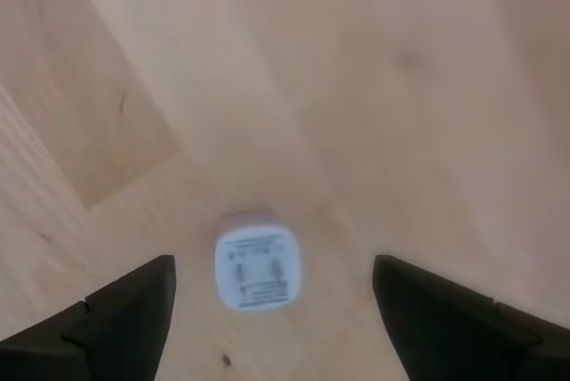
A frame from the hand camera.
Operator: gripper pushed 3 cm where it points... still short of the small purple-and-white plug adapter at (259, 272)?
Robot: no
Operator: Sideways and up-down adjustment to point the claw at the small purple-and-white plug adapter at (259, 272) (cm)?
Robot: left: 0.4, then down: 0.9
